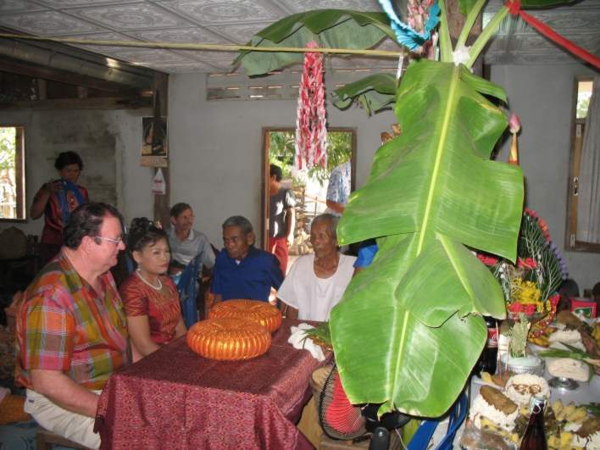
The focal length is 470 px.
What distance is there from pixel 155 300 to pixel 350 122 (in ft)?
12.1

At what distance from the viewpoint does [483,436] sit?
163cm

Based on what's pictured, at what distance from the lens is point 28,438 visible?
107 inches

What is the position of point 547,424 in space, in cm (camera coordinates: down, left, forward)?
(72, -90, 169)

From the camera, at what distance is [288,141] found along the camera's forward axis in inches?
332

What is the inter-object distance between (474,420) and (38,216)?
202 inches

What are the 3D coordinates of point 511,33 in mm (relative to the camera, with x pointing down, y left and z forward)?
(-1677, -1851, 4082)

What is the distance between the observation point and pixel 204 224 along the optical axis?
6.42 m

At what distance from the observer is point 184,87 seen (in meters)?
6.31

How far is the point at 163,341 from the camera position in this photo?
3002 millimetres

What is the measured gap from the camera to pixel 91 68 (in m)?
5.11

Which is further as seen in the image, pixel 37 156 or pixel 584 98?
pixel 37 156

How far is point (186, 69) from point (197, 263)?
2845mm

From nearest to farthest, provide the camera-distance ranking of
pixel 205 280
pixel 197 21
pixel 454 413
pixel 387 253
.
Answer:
pixel 387 253 < pixel 454 413 < pixel 197 21 < pixel 205 280

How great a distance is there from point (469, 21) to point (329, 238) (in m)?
2.22

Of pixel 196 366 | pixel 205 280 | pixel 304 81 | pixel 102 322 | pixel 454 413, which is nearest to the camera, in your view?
pixel 454 413

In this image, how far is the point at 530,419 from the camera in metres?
1.54

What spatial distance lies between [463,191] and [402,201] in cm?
15

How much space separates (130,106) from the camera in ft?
21.4

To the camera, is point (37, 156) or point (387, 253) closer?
point (387, 253)

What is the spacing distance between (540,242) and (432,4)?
1.68m

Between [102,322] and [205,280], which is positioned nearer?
[102,322]

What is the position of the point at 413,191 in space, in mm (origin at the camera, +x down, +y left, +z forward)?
(-80, -275, 1132)
